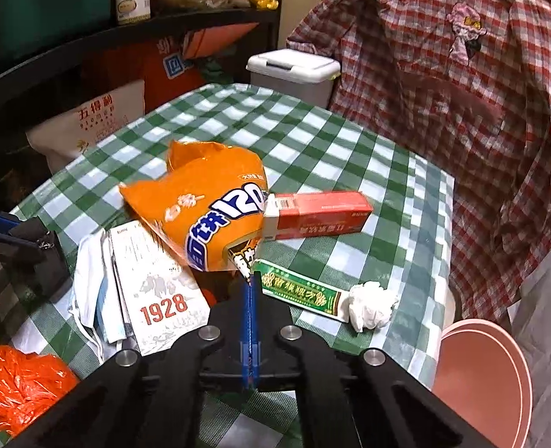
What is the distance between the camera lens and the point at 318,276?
0.221 m

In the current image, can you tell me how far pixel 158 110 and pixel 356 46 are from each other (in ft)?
1.827

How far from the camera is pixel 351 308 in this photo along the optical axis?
18.6cm

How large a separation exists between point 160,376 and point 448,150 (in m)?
0.692

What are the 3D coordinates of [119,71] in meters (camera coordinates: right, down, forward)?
(-0.302, -0.303, 0.396)

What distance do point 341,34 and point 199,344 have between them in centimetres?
78.2

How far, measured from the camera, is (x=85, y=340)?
0.148m

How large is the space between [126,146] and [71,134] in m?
0.155

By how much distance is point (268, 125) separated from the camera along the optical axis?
1.237 feet

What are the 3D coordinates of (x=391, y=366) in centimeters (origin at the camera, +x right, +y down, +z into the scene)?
(3.4, 4.1, 6.4)

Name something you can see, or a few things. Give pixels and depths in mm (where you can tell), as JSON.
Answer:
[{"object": "plaid shirt", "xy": [465, 83]}, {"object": "orange snack bag", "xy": [205, 214], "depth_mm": 143}, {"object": "bench", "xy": [335, 140], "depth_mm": 376}, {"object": "red box", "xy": [318, 214], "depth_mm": 228}, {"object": "face masks", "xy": [92, 278], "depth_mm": 149}, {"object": "white tissue wad", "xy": [371, 309], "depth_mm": 179}]

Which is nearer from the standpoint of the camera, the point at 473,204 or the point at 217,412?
the point at 217,412

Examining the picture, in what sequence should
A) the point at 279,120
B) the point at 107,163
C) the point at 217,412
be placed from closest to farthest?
the point at 217,412 → the point at 107,163 → the point at 279,120

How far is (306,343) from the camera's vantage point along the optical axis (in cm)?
7.6

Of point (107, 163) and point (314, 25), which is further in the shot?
point (314, 25)

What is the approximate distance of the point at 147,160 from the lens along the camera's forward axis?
0.293m

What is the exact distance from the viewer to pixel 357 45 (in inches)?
22.97

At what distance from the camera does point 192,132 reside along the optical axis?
34.3 centimetres
